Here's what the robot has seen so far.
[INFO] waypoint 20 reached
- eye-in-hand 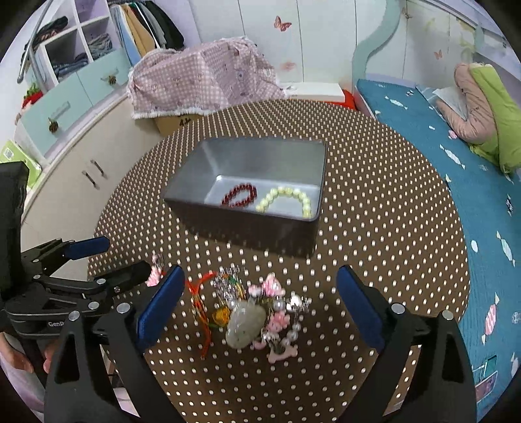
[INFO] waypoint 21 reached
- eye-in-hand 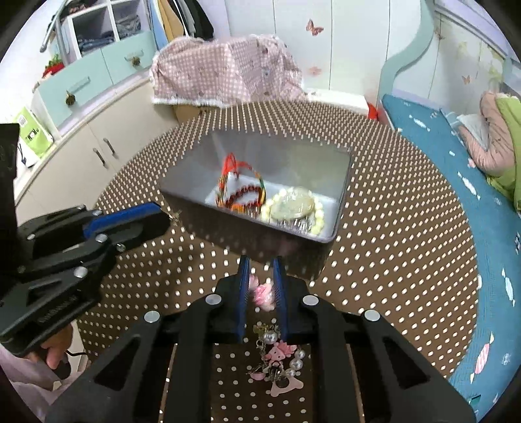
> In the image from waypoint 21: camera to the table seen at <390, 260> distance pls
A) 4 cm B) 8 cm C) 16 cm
C
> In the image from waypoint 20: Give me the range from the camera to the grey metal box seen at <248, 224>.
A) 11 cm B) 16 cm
B
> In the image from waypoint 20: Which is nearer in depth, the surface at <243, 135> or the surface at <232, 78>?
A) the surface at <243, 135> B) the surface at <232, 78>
A
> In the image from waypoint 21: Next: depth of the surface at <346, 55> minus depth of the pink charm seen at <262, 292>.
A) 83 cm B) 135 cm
A
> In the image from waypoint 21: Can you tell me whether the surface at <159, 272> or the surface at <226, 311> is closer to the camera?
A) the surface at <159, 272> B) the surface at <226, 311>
B
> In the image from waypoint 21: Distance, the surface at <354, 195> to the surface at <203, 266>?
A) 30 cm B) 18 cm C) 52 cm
B
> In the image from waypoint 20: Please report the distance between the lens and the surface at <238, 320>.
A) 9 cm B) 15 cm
B
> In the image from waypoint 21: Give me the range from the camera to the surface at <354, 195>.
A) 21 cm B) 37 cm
A
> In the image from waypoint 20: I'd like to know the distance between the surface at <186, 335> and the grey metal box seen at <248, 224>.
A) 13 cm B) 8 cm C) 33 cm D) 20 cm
A
